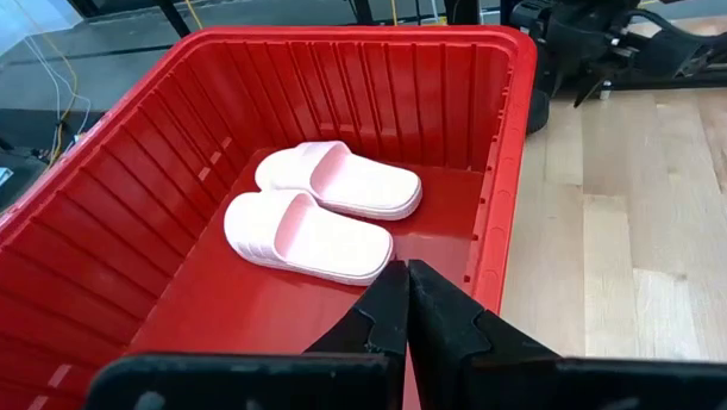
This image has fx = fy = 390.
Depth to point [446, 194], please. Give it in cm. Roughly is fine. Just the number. 53
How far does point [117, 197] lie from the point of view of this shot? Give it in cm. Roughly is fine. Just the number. 44
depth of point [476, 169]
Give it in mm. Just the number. 536
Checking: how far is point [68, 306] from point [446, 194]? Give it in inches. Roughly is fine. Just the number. 18
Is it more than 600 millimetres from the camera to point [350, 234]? Nope.
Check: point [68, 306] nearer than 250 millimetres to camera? Nope.
